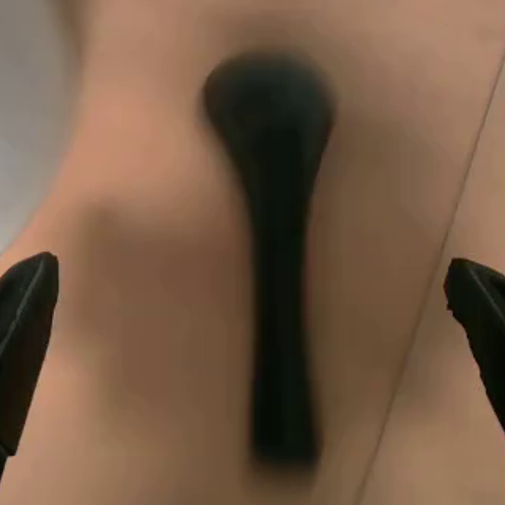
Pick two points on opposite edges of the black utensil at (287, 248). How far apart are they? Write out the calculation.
Real span ≈ 15.7 cm
Opposite edges: (260, 52), (317, 457)
Apparent span = sqrt((317 - 260)^2 + (457 - 52)^2) = 409 px
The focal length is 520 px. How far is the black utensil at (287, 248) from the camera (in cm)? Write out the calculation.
Distance from the camera = focal length * real span / apparent span = 520 * 15.7 / 409 = 20.0 cm
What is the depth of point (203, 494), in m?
0.167
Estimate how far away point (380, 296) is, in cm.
19.1
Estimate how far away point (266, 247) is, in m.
0.191
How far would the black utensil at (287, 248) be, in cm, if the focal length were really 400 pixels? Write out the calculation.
Distance from the camera = focal length * real span / apparent span = 400 * 15.7 / 409 = 15.4 cm
